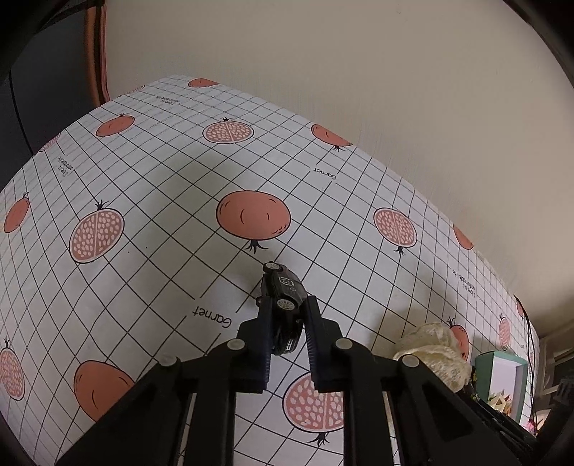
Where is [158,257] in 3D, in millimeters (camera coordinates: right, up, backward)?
(-108, -9, -165)

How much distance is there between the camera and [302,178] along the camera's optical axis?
253 mm

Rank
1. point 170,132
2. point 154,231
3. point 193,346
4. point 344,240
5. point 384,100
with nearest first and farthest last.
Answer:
point 193,346 < point 154,231 < point 344,240 < point 170,132 < point 384,100

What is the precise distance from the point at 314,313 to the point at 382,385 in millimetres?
46

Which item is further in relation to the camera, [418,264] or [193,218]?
[418,264]

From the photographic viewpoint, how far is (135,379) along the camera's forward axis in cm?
11.3

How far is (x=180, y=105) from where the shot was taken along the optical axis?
0.28 meters

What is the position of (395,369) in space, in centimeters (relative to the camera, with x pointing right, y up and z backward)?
(4.0, -4.4, -6.3)

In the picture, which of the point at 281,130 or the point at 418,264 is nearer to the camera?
the point at 418,264

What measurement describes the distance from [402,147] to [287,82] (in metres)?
0.24

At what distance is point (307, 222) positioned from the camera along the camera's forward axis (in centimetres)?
22.2

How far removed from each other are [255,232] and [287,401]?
0.15 m

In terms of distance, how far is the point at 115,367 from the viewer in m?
0.11

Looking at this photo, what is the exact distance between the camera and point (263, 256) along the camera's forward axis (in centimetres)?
19.1

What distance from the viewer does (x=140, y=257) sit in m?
0.16

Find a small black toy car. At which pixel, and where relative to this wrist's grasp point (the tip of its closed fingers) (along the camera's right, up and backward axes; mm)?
(283,286), offset (-1, 12, 9)

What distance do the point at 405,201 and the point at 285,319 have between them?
27.7cm

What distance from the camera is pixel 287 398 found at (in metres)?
0.14

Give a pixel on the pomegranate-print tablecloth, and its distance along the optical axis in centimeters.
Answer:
(150, 200), 18.9 centimeters

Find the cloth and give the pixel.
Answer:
(434, 347)
